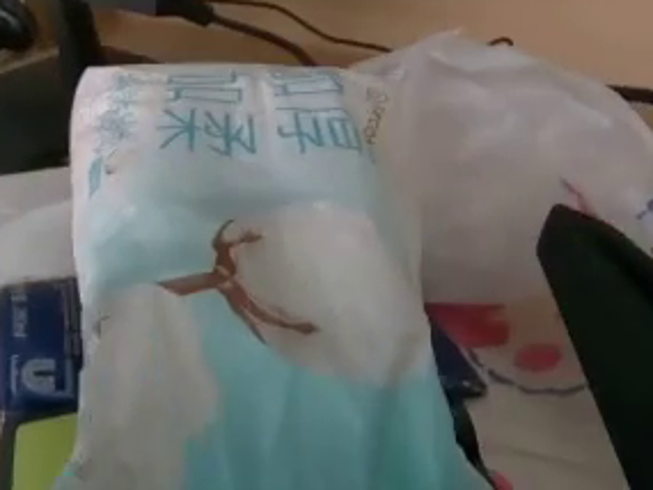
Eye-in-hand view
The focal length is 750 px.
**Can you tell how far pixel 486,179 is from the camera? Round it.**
Roughly 0.28 meters.

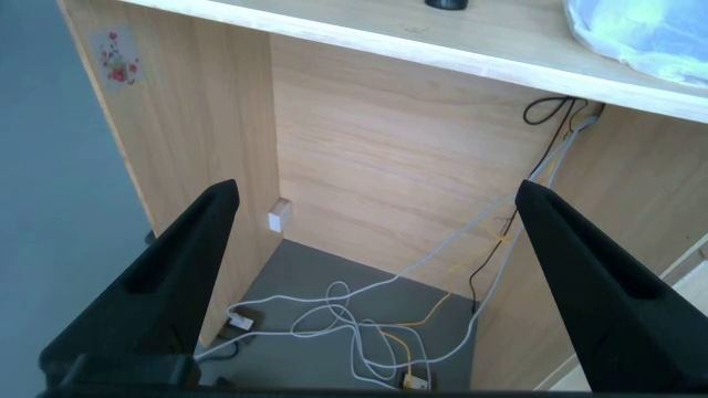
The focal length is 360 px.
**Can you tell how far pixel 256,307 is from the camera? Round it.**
Roughly 1.17 meters.

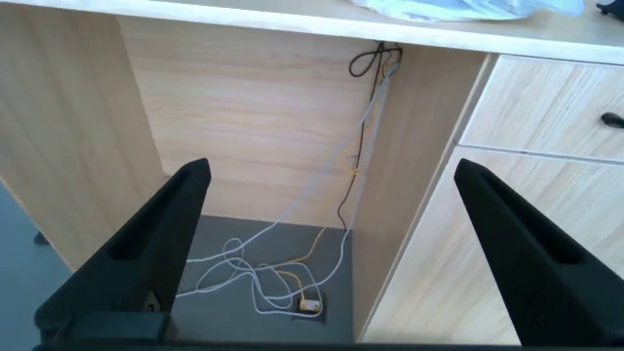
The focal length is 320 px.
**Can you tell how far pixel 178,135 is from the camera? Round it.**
Roughly 1.08 meters.

